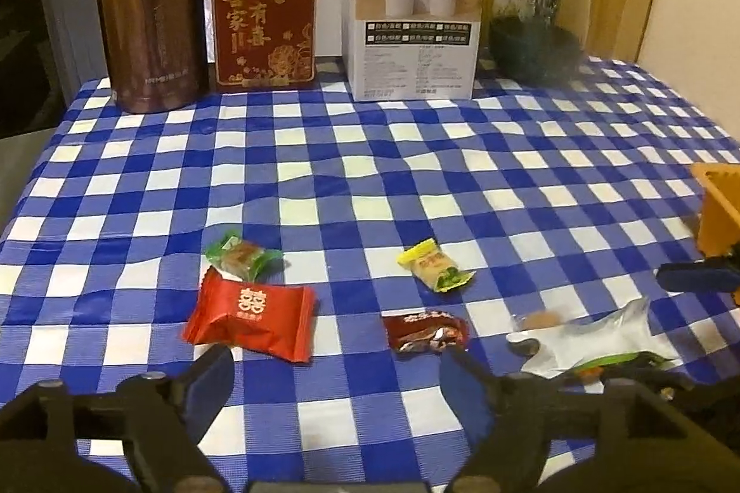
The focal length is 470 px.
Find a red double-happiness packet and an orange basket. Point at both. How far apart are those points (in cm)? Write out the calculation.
Red double-happiness packet: pixel (267, 319), depth ≈ 24.7 cm
Orange basket: pixel (736, 192), depth ≈ 31.0 cm
Gap across the image ≈ 40.4 cm
Depth gap = 31.0 - 24.7 = 6.3 cm
Distance = √(gap across the image² + depth gap²) = √(40.4² + 6.3²) = 40.9 cm
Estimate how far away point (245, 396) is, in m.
0.233
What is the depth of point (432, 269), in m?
0.295
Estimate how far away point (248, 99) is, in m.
0.483
